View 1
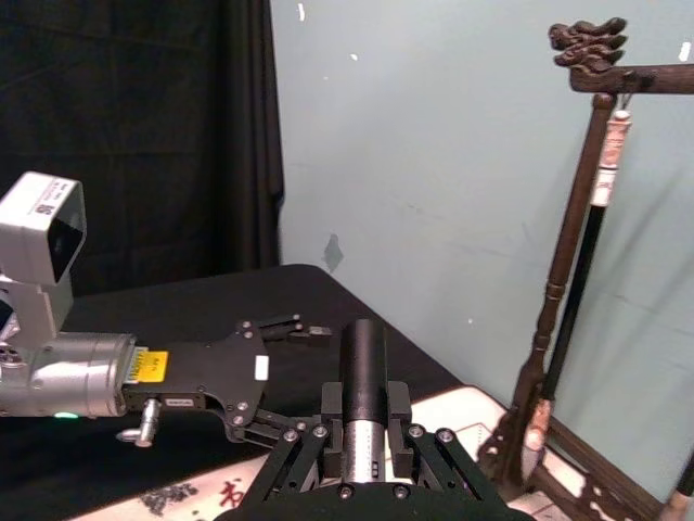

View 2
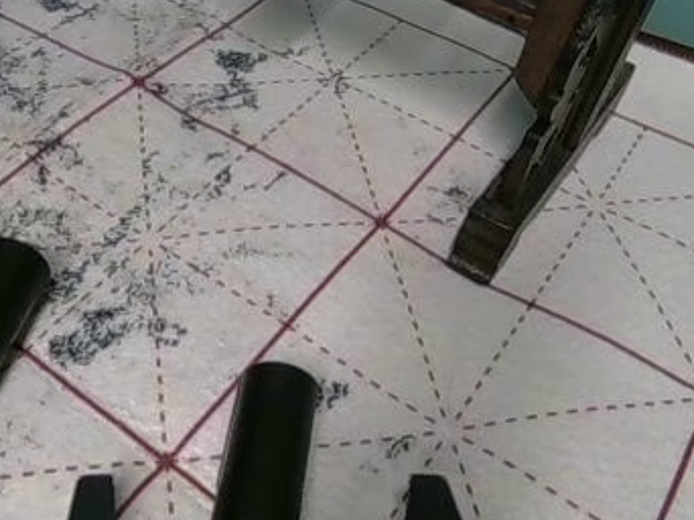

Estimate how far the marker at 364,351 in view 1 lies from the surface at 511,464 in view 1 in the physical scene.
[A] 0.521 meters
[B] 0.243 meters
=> [B] 0.243 meters
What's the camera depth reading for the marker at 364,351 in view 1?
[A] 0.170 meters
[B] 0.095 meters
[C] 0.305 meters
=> [A] 0.170 meters
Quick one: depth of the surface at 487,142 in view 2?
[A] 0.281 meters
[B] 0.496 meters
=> [A] 0.281 meters
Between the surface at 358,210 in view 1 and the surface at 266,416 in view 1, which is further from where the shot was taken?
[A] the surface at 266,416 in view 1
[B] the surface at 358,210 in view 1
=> [B] the surface at 358,210 in view 1
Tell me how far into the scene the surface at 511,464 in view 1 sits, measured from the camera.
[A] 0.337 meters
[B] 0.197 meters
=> [A] 0.337 meters
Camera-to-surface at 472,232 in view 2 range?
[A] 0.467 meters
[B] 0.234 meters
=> [B] 0.234 meters
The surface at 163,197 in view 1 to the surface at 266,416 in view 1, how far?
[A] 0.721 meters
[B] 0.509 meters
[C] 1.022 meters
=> [A] 0.721 meters
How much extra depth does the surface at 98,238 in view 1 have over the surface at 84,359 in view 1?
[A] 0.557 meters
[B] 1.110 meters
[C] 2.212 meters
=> [A] 0.557 meters
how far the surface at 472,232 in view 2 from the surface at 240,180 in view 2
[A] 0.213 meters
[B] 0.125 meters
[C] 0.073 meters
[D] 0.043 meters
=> [C] 0.073 meters
